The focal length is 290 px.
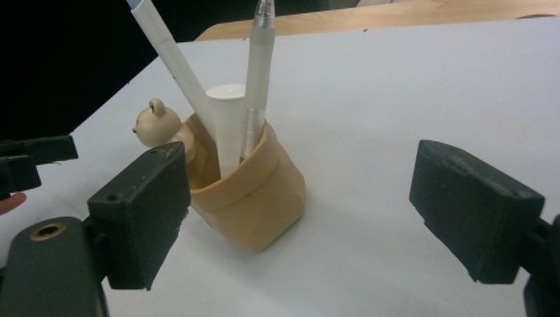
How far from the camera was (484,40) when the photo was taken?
0.824 ft

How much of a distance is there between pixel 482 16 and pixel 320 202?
285 millimetres

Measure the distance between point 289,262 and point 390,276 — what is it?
6.1cm

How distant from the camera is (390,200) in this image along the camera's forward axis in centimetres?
18.7

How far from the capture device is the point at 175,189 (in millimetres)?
87

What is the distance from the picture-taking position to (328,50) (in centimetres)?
33.7

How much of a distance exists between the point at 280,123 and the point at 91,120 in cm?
36.1

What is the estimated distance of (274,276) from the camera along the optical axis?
0.181m

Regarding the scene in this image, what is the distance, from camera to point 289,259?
0.185m

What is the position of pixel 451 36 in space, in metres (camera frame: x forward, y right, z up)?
(0.272, 0.164, 0.116)

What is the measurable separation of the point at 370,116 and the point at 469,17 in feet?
0.635

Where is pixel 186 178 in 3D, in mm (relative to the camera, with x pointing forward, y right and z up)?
(95, -31, -7)

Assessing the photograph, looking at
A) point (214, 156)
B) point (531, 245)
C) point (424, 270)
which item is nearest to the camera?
point (531, 245)

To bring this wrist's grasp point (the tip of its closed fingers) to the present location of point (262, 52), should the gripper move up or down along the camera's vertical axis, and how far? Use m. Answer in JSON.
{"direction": "up", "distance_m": 0.057}

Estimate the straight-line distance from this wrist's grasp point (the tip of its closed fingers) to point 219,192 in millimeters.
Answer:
52

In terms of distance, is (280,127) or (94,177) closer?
(280,127)

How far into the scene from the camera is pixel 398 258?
0.162 m

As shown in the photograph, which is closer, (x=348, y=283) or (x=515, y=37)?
(x=348, y=283)

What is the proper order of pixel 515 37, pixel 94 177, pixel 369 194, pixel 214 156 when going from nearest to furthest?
pixel 369 194
pixel 214 156
pixel 515 37
pixel 94 177

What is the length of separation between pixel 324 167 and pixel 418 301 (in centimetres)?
11.0

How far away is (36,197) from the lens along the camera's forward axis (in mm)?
362

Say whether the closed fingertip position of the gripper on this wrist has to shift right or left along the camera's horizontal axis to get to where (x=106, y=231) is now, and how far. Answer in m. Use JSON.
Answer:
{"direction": "left", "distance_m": 0.049}

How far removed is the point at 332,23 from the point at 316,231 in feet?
1.135

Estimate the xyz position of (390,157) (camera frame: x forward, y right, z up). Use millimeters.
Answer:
(208, 80, 0)

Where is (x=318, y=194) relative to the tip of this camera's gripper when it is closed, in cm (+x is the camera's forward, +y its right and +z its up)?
(9.7, 2.0, -2.0)

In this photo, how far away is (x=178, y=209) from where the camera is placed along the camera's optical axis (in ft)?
0.292

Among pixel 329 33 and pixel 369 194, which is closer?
pixel 369 194
